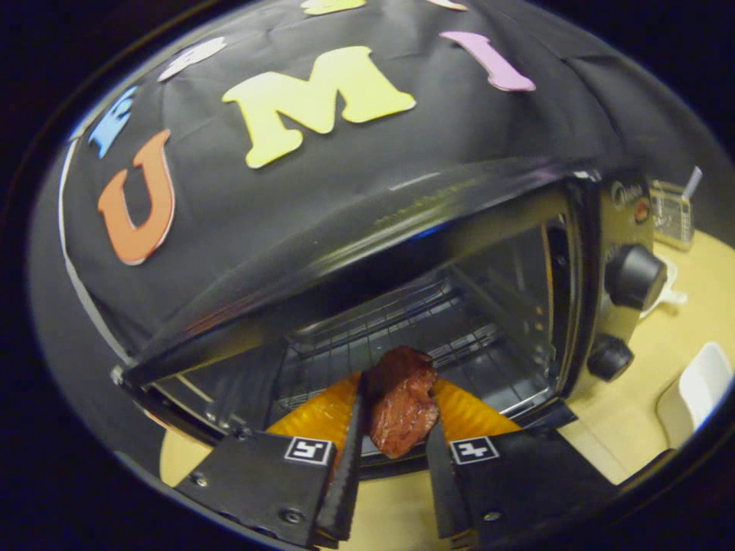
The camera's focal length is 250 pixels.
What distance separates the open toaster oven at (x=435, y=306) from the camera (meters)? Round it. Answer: 0.29 meters
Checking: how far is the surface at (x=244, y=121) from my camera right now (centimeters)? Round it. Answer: 36 centimeters
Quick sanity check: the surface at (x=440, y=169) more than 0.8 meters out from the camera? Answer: nope
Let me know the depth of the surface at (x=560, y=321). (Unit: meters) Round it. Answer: 0.10 meters
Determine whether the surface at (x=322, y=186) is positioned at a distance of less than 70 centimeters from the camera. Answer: yep
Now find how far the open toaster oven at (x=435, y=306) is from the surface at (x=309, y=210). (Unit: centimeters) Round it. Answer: 30 centimeters
